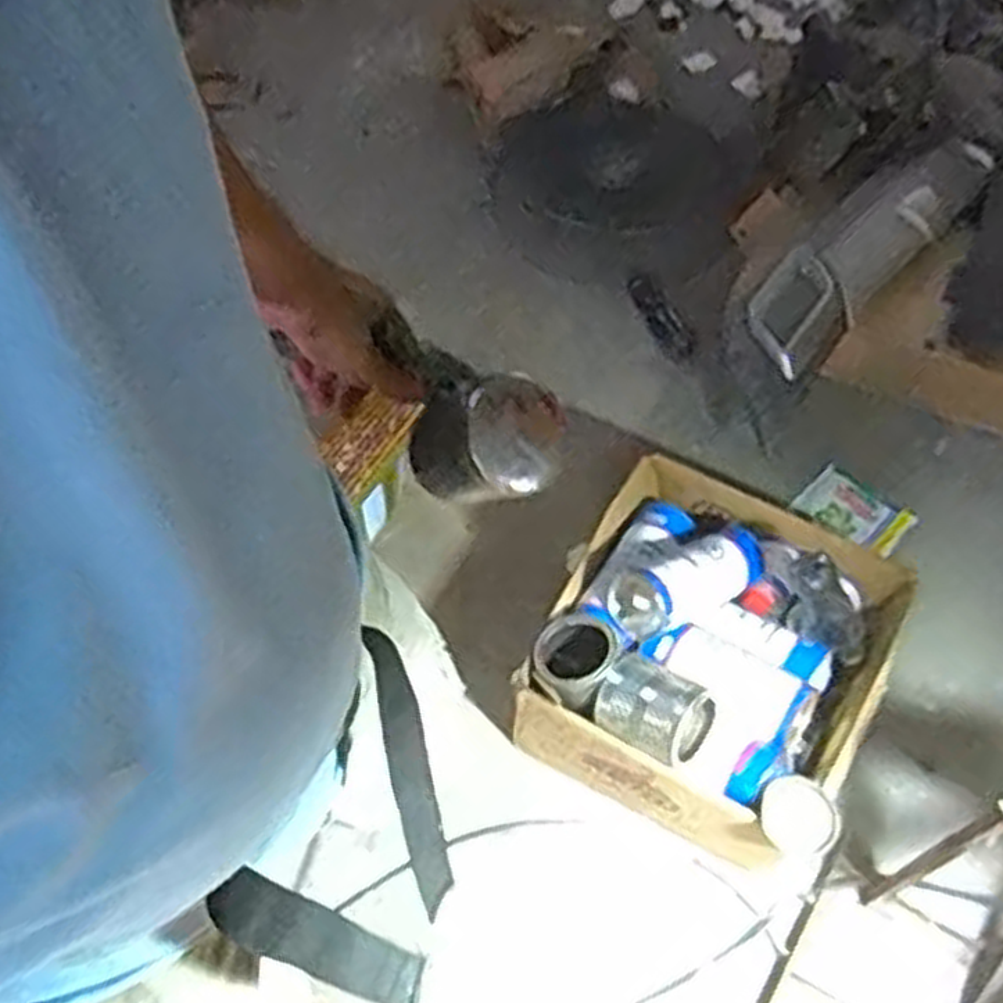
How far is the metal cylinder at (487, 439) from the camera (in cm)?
71.8
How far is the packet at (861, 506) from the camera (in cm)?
158.6
